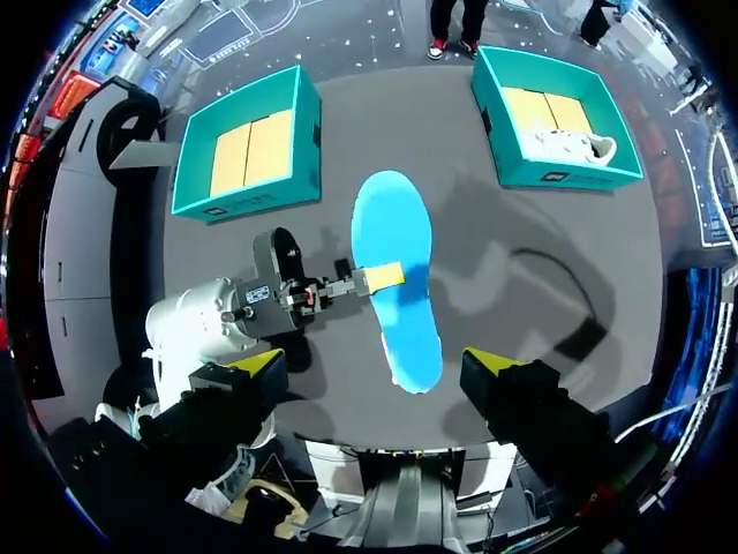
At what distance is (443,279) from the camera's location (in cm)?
47.8

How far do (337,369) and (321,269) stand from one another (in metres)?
0.229

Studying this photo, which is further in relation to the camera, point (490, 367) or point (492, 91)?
point (492, 91)

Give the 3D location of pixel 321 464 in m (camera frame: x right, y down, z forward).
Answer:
(-0.218, 0.818, 0.744)

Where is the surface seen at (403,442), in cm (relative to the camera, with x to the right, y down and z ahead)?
(7.0, 43.0, 48.0)

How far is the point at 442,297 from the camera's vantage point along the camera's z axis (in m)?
0.477

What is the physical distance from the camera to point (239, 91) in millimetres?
421

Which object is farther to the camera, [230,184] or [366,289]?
[230,184]

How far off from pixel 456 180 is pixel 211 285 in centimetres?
47.9

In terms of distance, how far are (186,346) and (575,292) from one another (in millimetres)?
724

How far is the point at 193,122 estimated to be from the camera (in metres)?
0.461

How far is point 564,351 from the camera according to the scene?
418 mm

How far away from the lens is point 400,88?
496 millimetres

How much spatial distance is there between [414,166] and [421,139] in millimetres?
73

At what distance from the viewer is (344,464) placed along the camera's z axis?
72.6 cm

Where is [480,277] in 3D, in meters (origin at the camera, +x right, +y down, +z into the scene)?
(0.215, 0.024, 0.464)

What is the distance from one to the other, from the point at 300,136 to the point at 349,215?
0.197 m

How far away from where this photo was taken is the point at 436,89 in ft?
1.577

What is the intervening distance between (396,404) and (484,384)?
480 millimetres

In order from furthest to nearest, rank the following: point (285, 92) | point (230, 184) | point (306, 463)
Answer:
point (306, 463) > point (230, 184) > point (285, 92)

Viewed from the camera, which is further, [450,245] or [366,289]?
[450,245]

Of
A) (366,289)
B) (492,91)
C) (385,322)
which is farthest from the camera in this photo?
(492,91)

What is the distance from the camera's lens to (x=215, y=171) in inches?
23.04
